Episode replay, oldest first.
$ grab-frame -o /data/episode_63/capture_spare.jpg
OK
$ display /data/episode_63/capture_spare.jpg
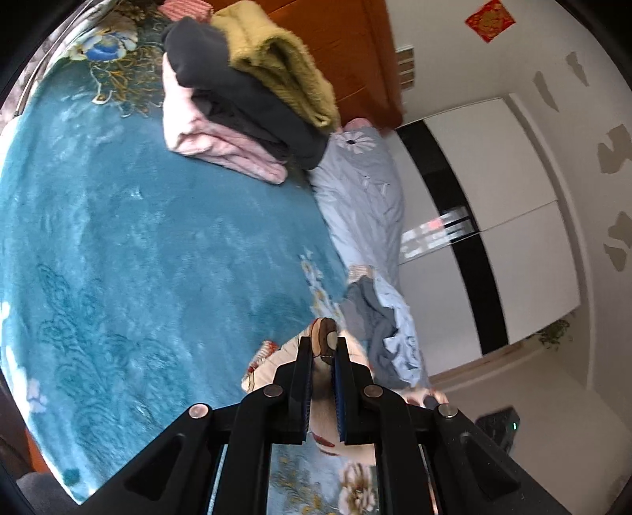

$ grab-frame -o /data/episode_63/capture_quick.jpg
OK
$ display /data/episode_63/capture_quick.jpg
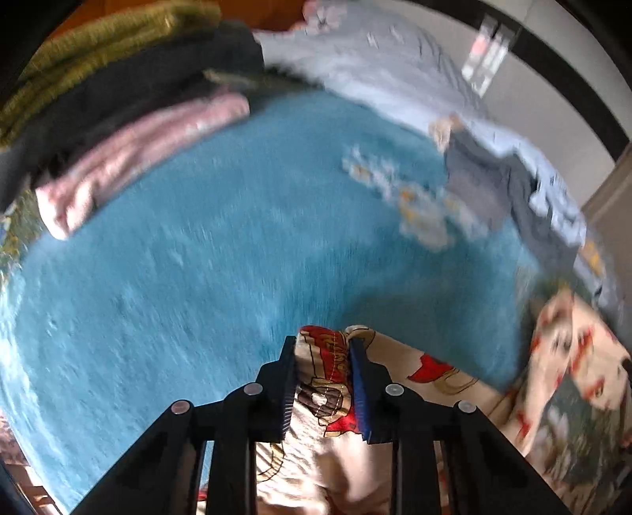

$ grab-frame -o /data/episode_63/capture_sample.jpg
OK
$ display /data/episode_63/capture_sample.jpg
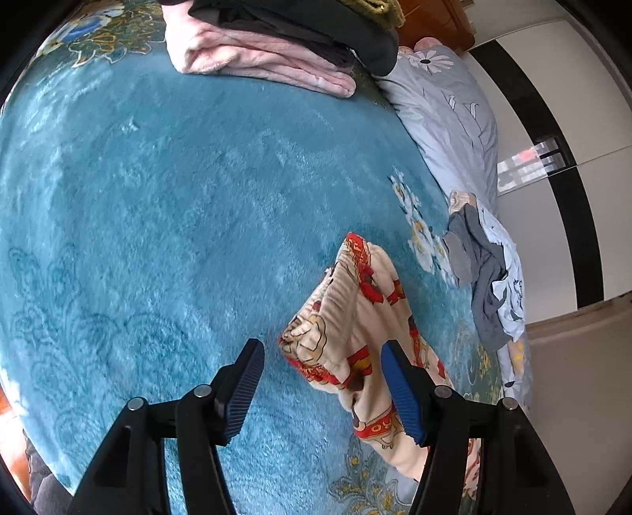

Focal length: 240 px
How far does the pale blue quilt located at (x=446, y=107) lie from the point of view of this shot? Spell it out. Sixty-one centimetres.
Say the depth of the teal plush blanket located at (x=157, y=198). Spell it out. Twelve centimetres.
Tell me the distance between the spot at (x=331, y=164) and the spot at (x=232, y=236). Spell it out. Sixteen centimetres.
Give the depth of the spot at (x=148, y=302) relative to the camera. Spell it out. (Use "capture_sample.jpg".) Eleven centimetres.
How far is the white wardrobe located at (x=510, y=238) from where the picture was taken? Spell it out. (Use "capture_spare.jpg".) One hundred fifty-one centimetres.
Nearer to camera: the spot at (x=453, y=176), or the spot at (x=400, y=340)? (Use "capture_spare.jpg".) The spot at (x=400, y=340).
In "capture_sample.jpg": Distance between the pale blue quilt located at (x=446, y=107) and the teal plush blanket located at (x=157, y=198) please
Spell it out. Ninety-two centimetres.
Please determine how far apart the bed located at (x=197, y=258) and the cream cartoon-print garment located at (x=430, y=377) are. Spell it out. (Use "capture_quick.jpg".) Nineteen centimetres.
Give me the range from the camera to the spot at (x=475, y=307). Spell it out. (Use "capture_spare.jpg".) One hundred sixty-nine centimetres.
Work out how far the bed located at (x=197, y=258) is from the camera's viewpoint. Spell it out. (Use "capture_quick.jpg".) Seventeen centimetres.
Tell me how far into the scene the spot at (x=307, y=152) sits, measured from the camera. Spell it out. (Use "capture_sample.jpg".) Twenty-three centimetres.
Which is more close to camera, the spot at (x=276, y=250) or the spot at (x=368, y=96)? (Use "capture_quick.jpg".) The spot at (x=276, y=250).
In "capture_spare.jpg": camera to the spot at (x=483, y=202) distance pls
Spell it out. One hundred fifty-six centimetres.
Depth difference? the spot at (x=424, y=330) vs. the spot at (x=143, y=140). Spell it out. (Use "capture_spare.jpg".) One hundred sixty-seven centimetres.
